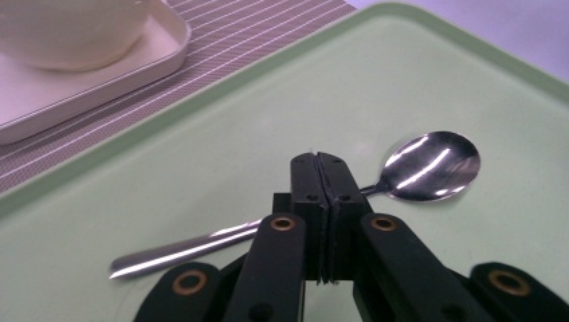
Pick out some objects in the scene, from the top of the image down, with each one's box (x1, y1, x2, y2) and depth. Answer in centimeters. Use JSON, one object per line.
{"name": "striped placemat", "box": [0, 0, 354, 193], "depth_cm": 22.6}
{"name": "white bowl", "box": [0, 0, 150, 71], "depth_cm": 15.4}
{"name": "light green tray", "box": [0, 4, 569, 322], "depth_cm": 19.8}
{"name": "silver metal spoon", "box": [110, 131, 480, 279], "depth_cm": 15.6}

